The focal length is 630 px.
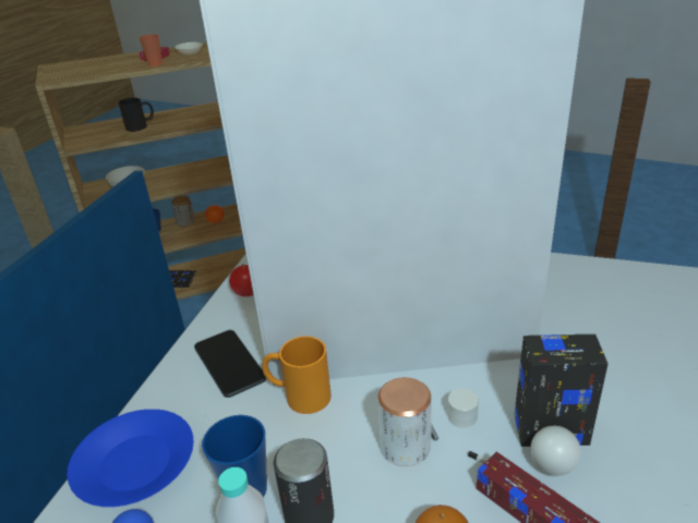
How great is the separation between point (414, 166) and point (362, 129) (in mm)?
90

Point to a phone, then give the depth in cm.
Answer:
(229, 363), 109.7 cm

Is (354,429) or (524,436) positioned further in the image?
(354,429)

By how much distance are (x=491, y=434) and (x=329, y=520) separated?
0.275m

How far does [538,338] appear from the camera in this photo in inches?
34.06

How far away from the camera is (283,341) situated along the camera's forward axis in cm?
100.5

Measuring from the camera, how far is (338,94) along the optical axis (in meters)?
0.792

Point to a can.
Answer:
(304, 482)

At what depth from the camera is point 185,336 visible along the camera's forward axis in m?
1.179

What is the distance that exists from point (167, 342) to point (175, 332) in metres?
0.041

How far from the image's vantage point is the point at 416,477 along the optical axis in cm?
88.3

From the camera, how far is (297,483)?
0.753 m

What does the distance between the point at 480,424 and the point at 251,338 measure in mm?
444

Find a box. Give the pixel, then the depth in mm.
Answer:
[560, 385], 841 mm

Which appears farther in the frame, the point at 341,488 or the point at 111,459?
the point at 111,459

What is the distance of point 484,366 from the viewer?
1057 millimetres

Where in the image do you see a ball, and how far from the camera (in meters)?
(555, 450), 0.832 meters

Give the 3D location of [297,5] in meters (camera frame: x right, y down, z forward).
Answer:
(-0.059, -0.295, 0.732)

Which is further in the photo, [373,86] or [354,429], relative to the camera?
[354,429]

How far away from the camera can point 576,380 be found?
32.87 inches

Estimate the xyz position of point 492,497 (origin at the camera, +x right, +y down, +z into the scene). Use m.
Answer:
(0.192, 0.316, 0.837)
